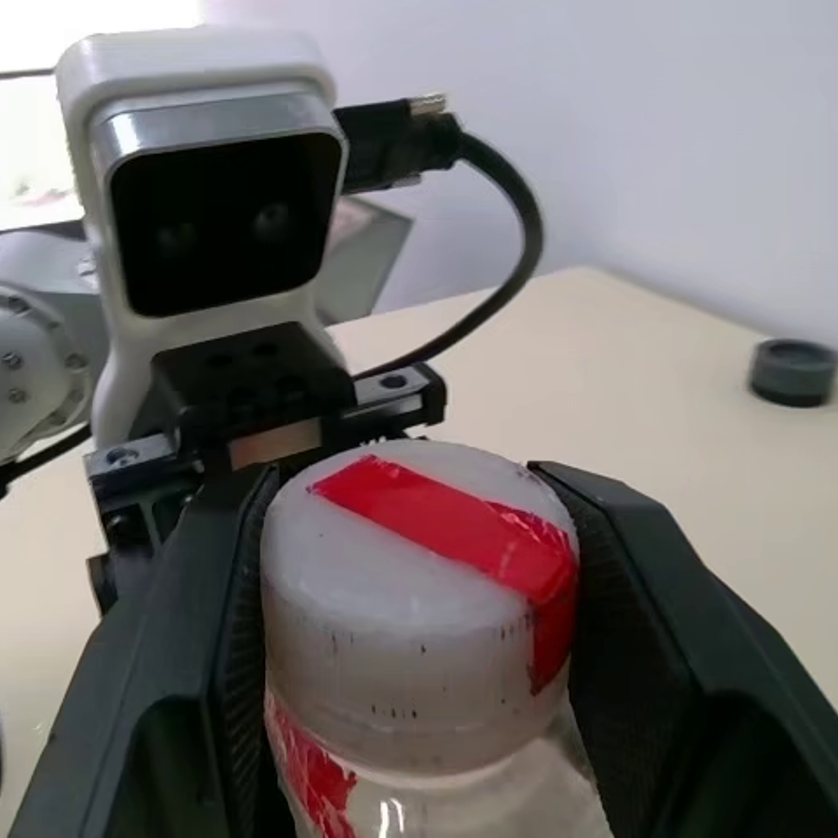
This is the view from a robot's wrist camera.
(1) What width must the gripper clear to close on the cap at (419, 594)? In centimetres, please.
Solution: 3.4 cm
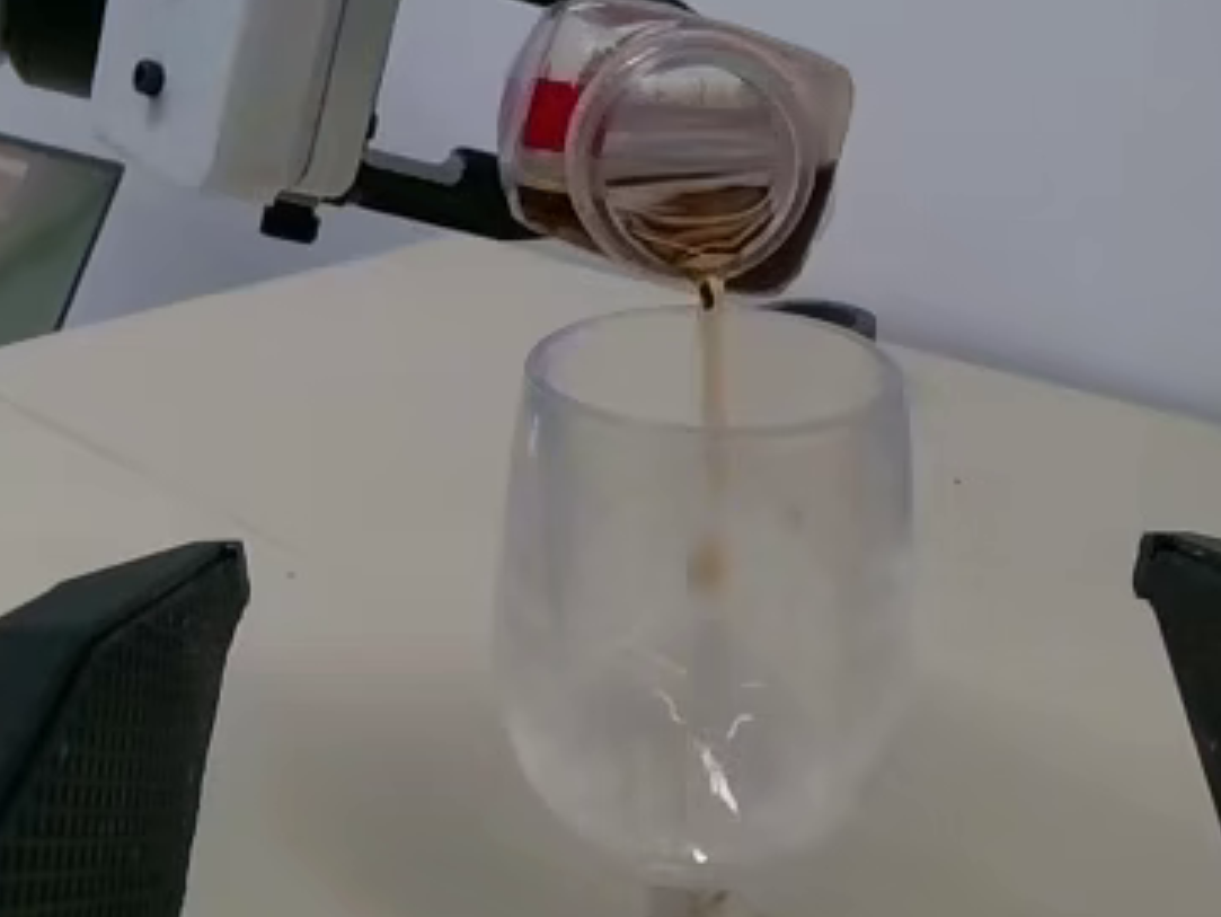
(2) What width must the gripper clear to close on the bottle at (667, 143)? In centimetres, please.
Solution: 5.4 cm
